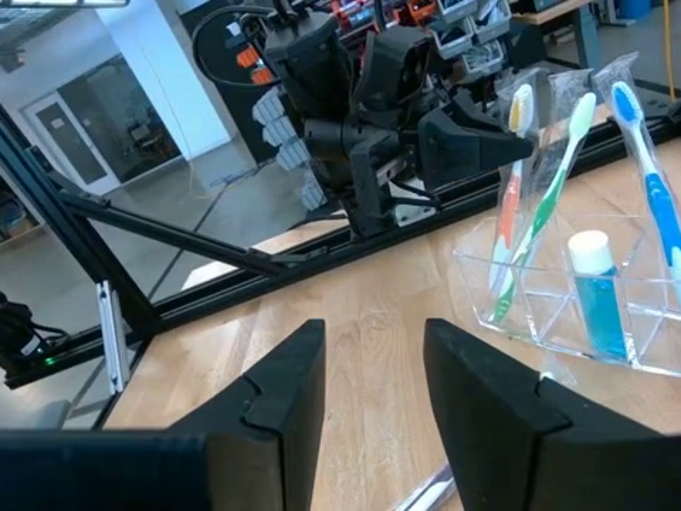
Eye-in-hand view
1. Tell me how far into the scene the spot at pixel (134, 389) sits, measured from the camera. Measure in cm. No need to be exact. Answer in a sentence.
The spot at pixel (134, 389) sits about 56 cm away.
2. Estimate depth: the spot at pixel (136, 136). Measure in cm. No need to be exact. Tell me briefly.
Approximately 463 cm.
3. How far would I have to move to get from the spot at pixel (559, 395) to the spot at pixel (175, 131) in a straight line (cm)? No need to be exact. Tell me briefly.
Best guess: 515 cm.
